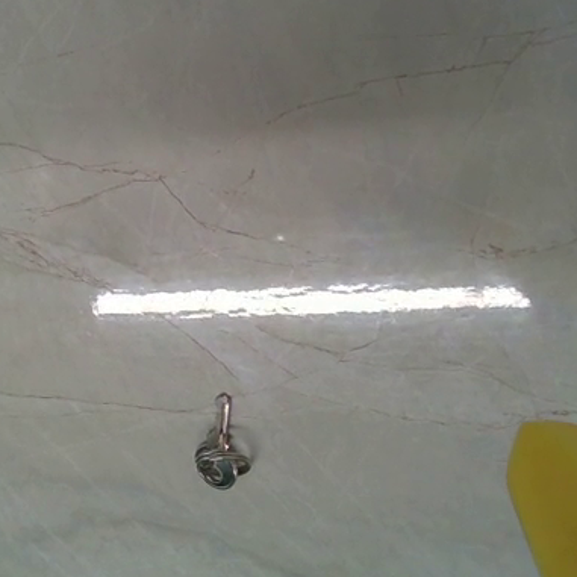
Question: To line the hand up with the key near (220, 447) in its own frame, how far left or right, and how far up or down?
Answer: right by 1 millimeter, then down by 58 millimeters

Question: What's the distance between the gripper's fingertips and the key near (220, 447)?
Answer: 81 millimeters

